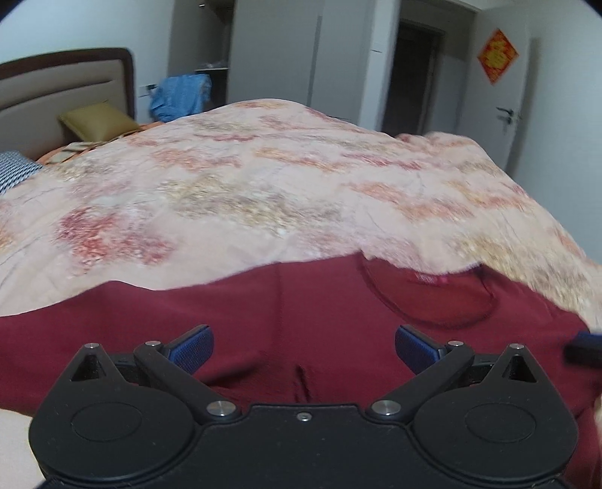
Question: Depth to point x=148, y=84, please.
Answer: 1.76 m

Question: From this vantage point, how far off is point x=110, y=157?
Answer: 0.58 m

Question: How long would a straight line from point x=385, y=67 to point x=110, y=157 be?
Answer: 2.43 m

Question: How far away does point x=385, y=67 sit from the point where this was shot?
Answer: 2.07 m

